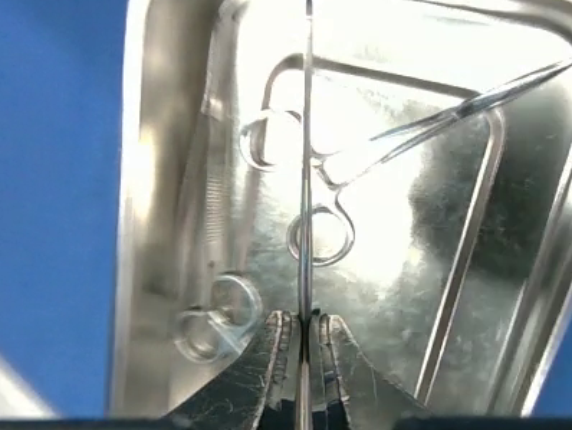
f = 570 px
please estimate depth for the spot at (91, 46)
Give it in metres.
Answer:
0.265m
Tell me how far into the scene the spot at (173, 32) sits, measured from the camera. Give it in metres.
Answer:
0.211m
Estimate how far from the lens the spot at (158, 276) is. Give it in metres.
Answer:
0.266m
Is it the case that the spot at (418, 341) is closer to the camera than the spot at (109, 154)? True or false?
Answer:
true
